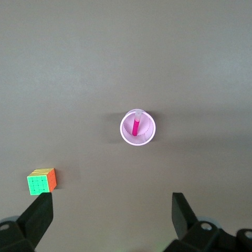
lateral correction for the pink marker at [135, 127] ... right
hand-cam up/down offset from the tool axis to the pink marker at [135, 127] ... up: 3.1 cm
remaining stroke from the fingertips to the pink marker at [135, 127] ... 40.6 cm
